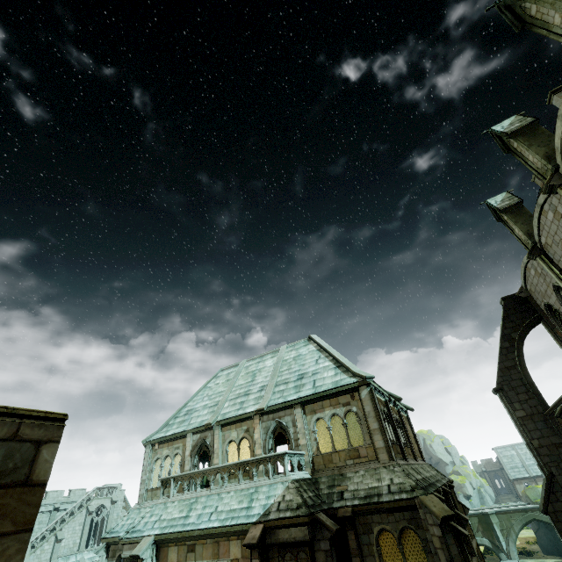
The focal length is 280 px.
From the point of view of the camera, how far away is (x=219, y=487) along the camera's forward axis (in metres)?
15.5

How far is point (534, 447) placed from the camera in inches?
672

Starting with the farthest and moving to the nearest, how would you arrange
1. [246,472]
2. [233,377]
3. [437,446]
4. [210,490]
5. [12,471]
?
[437,446], [233,377], [246,472], [210,490], [12,471]

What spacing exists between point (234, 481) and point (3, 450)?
18208mm

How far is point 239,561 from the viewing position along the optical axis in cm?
1255

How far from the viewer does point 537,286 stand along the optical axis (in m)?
19.3

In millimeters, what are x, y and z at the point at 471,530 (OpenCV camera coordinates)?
(14113, 18545, 20859)

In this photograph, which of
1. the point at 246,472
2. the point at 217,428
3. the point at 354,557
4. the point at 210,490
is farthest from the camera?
the point at 217,428

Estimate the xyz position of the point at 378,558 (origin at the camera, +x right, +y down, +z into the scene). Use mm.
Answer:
(4130, 11793, 11961)

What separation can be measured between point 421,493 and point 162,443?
61.0ft

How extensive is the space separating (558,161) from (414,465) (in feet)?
58.4

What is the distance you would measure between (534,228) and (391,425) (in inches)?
578

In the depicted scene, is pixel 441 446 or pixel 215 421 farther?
pixel 441 446

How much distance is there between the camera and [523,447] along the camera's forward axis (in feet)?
208

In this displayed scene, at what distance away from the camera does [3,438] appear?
3.06 m

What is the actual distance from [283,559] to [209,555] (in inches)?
158

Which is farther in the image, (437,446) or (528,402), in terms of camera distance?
(437,446)

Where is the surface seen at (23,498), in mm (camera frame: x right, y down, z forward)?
(-2757, 2325, 3006)

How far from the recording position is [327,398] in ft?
56.3

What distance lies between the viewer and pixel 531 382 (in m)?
18.5

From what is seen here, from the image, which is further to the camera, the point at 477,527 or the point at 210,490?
the point at 477,527

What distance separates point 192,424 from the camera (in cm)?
2161

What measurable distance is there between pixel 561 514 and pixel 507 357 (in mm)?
8603
